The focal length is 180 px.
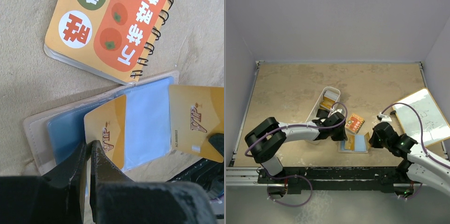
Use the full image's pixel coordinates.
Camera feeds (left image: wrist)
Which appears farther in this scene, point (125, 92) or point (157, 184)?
point (125, 92)

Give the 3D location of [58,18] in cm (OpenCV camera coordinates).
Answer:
(-3.2, -5.7, 10.8)

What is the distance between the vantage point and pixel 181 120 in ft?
0.648

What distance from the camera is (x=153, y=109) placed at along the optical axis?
189 mm

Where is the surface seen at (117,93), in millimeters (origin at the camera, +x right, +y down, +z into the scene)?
(4, -16, 161)

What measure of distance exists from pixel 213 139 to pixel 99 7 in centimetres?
15.6

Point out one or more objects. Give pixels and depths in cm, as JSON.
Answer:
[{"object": "orange-gold credit card", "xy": [109, 130], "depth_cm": 16.1}, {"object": "orange spiral notebook", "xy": [107, 32], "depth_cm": 12.5}]

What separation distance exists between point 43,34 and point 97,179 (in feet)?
0.312

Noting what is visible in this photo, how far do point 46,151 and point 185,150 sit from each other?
0.506 ft

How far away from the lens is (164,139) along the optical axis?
0.707 feet

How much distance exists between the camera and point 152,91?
18.0 centimetres

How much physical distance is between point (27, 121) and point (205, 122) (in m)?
0.162

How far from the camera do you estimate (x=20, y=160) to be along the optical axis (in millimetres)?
136

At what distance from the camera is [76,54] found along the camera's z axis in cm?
12.0

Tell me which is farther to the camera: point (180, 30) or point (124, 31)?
point (180, 30)

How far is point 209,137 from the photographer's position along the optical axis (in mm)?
186

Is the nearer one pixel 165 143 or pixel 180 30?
pixel 180 30

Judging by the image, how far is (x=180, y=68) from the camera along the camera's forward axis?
19.7 centimetres
